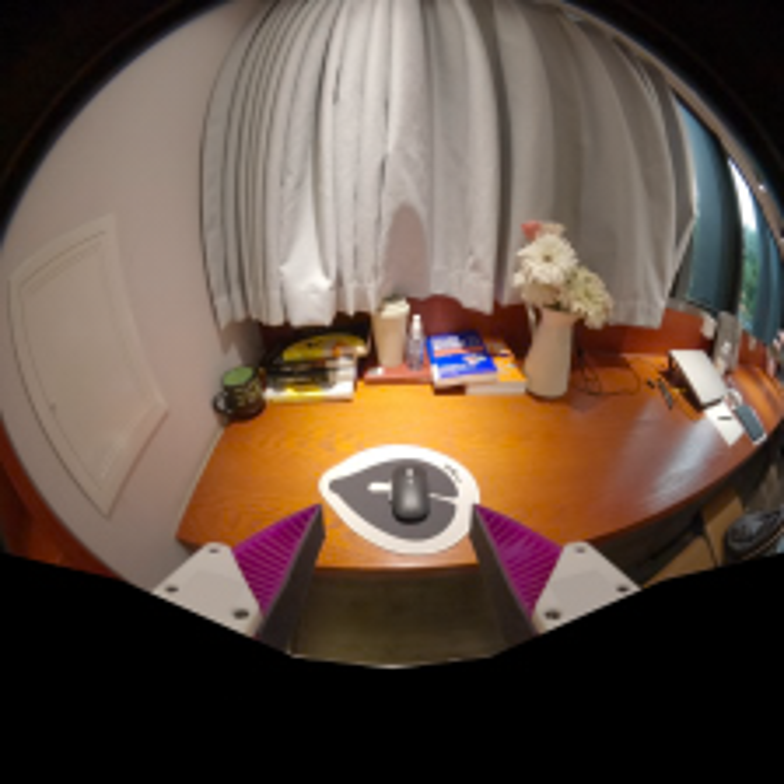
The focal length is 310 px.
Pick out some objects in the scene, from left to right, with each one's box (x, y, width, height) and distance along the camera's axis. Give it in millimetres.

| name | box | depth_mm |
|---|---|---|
| dark green mug | [214, 368, 52, 52] | 603 |
| white and gray mouse pad | [318, 444, 162, 109] | 493 |
| beige cup | [371, 298, 39, 70] | 676 |
| black computer mouse | [392, 466, 38, 56] | 434 |
| clear plastic bottle | [406, 315, 18, 56] | 708 |
| blue book | [427, 329, 70, 59] | 728 |
| white flower | [514, 234, 64, 53] | 482 |
| white flower | [514, 276, 46, 32] | 542 |
| white vase | [525, 308, 53, 91] | 640 |
| white flower | [560, 266, 52, 63] | 487 |

